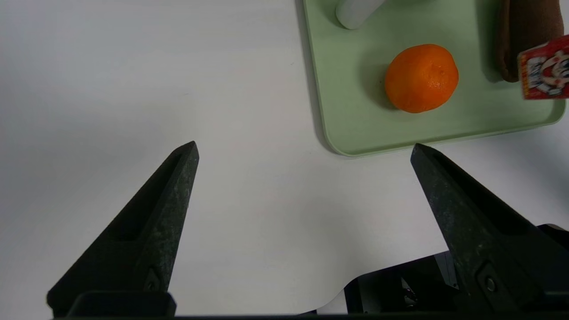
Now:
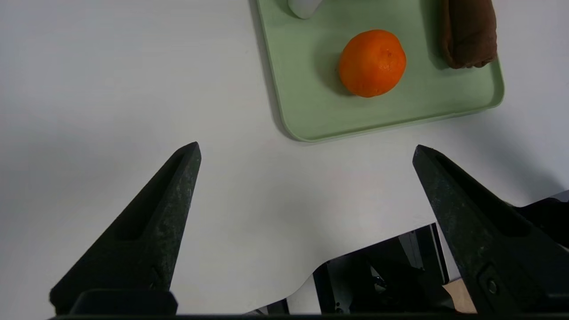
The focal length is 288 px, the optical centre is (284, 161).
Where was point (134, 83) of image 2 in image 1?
[185, 92]
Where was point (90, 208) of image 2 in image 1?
hidden
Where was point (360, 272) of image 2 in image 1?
[390, 285]
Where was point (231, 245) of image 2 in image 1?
[268, 253]
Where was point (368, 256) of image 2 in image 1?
[400, 270]
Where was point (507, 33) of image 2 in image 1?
out of view
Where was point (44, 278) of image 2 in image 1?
hidden
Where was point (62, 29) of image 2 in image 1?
[122, 40]
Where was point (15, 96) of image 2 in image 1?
[81, 102]
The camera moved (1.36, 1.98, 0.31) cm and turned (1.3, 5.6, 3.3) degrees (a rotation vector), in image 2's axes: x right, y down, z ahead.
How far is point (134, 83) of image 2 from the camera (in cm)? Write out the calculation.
Match in image 1: (185, 92)
Lens distortion: small
Without the rotation = (185, 92) rotated by (-1.3, -5.6, -3.3) degrees = (149, 103)
Shift in y = 103 - 83 = 20 px
Pixels from centre = 103 - 161 = -58 px
Depth = (focal length * move down - pixels from centre * move ahead) / shift = (288 * 1.98 - (-58) * 0.31) / 20 = (570.24 - (-17.98)) / 20 = 588.22 / 20 = 29.4 cm
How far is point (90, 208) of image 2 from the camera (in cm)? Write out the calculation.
Match in image 1: hidden, so can't triangulate
Depth ~ 26.7 cm
